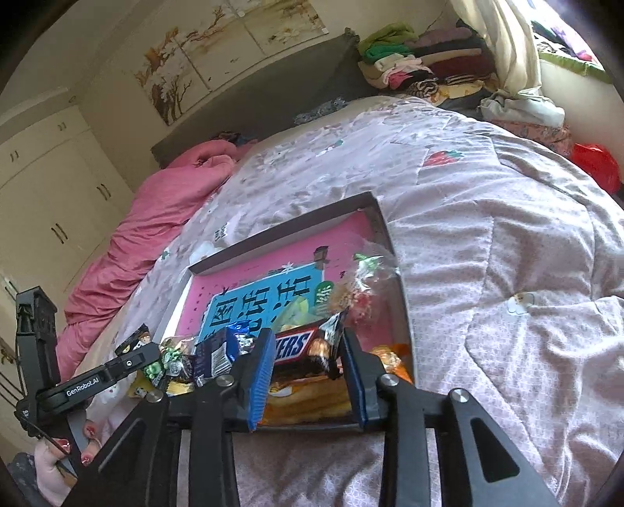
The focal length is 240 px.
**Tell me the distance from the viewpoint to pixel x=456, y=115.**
Pixel x=456, y=115 sits about 0.435 m away.

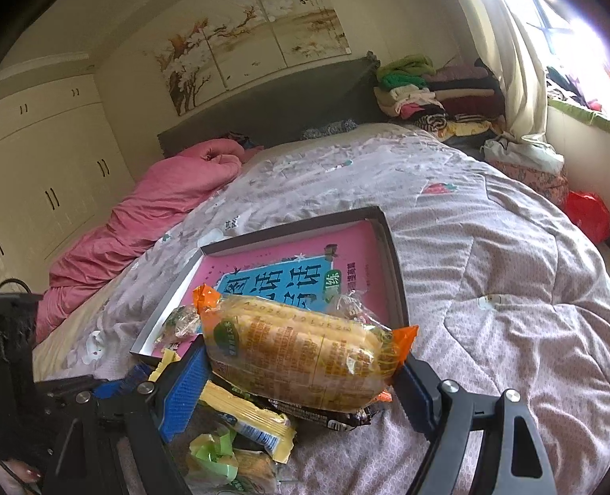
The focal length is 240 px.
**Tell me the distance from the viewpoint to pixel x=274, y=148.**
Pixel x=274, y=148 sits about 1.808 m away.

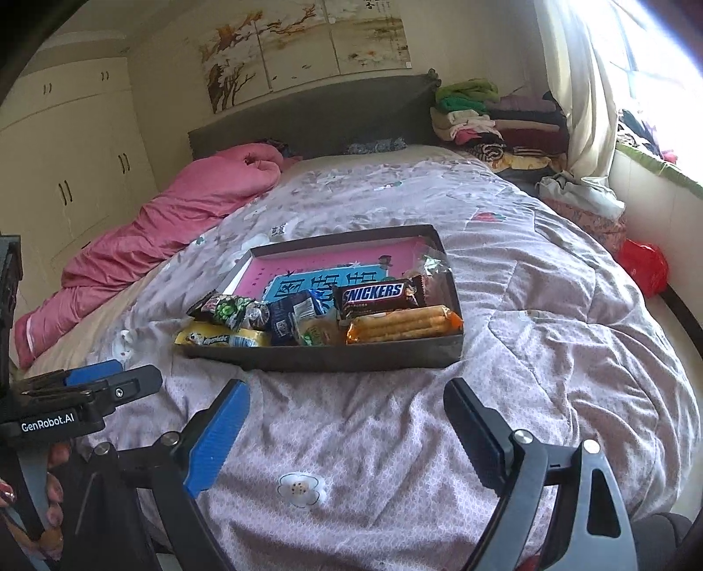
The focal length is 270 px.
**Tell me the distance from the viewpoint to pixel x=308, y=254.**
Pixel x=308, y=254 sits about 0.422 m away.

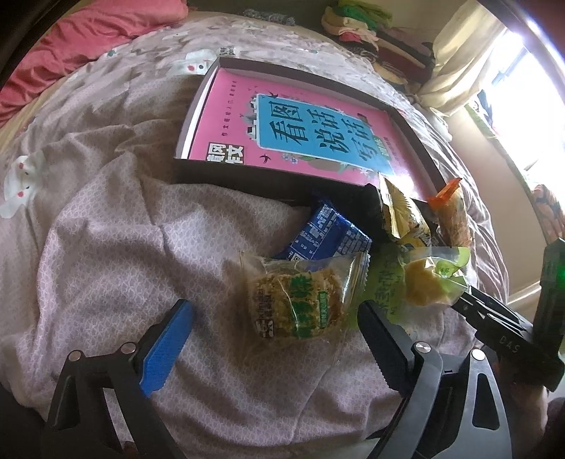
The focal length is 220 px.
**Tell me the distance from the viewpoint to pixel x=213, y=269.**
Pixel x=213, y=269 sits about 0.116 m away.

